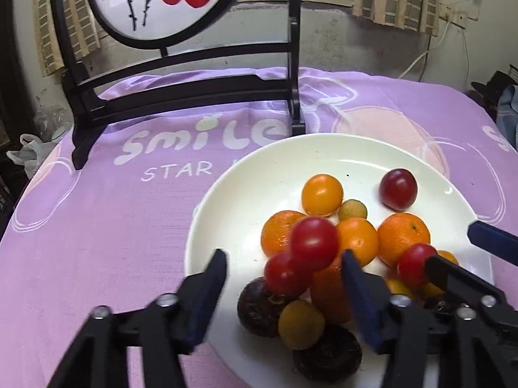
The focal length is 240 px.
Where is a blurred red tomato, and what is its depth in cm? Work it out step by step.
Position in the image: (314, 242)
Opposite edges: (313, 216), (313, 272)
Size in pixels = 272 − 216 = 56 px
True size ≈ 2.7 cm
Distance from the camera = focal length × true size / size in pixels = 240 × 2.7 / 56 = 11.6 cm
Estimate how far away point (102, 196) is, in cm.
22.4
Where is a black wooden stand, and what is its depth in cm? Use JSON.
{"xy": [186, 95], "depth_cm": 29.7}
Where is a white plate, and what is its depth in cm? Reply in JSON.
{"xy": [217, 219], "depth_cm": 18.7}
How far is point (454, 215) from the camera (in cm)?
19.2
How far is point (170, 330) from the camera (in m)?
0.062
